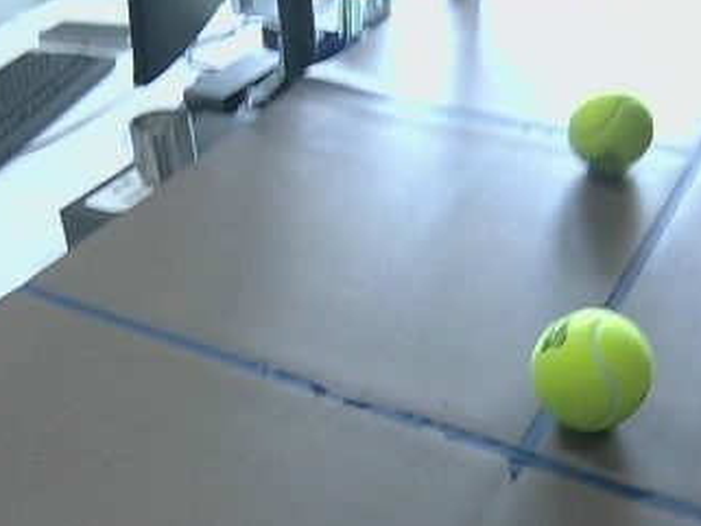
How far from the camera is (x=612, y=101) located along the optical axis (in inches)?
32.41

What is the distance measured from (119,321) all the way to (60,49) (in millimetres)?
849

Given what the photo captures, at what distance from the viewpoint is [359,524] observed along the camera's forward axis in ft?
1.754

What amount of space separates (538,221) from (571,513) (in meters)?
0.312

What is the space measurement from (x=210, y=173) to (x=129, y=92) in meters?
0.483

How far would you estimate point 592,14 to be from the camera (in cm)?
117.2

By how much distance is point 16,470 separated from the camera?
22.91 inches

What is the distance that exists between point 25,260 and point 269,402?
0.454 m

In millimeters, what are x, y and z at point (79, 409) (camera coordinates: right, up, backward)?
(-169, -91, -627)

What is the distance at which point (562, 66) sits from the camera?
3.449 feet

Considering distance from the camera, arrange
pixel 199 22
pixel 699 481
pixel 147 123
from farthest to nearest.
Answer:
pixel 199 22, pixel 147 123, pixel 699 481

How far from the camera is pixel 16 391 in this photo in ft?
2.113

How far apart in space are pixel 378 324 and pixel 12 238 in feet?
1.605

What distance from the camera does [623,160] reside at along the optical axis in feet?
2.729

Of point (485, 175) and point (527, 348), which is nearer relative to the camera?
point (527, 348)

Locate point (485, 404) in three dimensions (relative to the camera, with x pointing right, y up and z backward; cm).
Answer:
(8.2, -8.6, -61.5)

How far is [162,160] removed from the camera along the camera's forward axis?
3.098ft

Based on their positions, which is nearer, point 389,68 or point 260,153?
point 260,153

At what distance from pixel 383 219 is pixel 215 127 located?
31.3 centimetres

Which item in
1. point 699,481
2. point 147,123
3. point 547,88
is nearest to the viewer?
point 699,481

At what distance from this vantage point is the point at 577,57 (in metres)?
1.071

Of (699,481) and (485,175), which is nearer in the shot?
(699,481)

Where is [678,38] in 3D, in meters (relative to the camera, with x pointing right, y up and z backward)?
(0.344, 0.235, -1.096)
